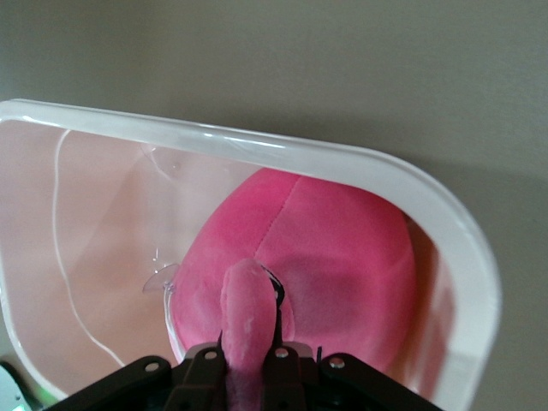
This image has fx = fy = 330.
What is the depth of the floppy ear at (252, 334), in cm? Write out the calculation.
Real size ≈ 1.8 cm
Edges: (222, 334), (273, 334)
Apparent size = 273 − 222 = 51 px
Distance = focal length × real size ÷ apparent size = 330 × 1.8 ÷ 51 = 11.6 cm
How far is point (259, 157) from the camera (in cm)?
14.3
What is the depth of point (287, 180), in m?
0.197
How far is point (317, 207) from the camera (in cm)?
18.4
